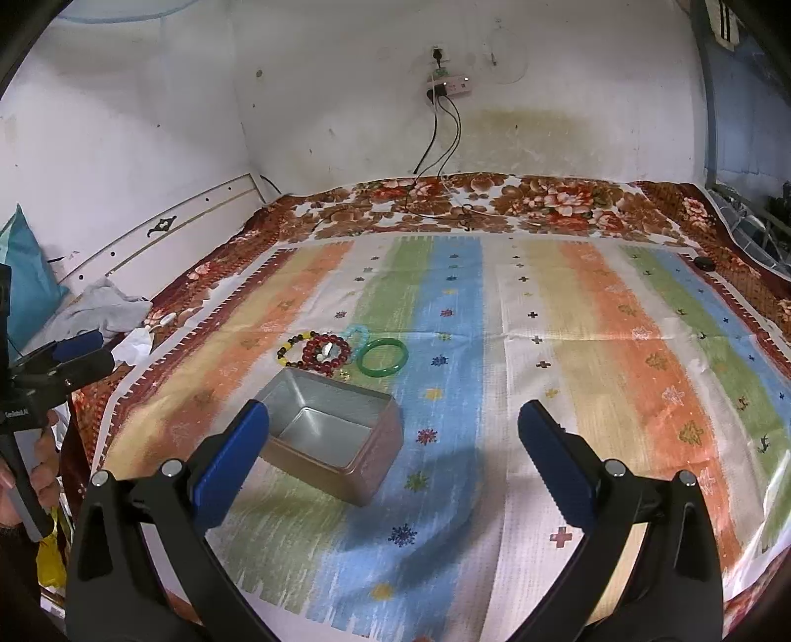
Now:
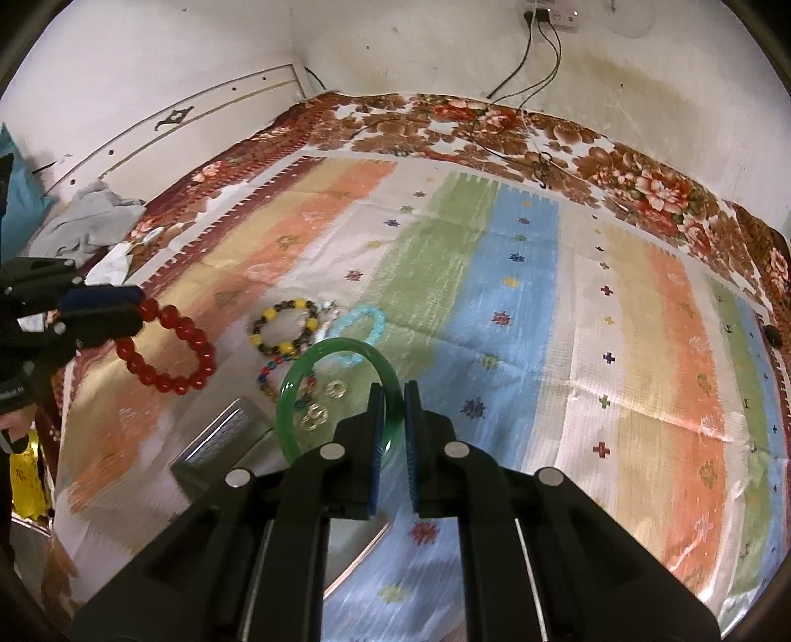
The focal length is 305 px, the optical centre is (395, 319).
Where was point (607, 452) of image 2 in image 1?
[548, 365]
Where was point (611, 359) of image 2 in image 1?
[534, 315]
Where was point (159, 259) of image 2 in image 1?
[179, 334]
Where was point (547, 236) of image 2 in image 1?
[473, 260]
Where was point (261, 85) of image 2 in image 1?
[228, 194]
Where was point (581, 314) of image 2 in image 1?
[505, 297]
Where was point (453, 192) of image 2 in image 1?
[399, 251]
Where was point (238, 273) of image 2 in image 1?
[254, 330]
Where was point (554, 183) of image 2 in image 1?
[476, 225]
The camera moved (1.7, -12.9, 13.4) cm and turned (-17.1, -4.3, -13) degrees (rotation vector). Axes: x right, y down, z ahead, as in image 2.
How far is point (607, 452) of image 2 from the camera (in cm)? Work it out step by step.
Same point in image 1: (548, 365)
Lens distortion: too large to triangulate
Depth: about 22.0 cm
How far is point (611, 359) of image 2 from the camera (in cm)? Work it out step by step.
Same point in image 1: (534, 315)
Lens distortion: too large to triangulate
Depth: about 28.5 cm
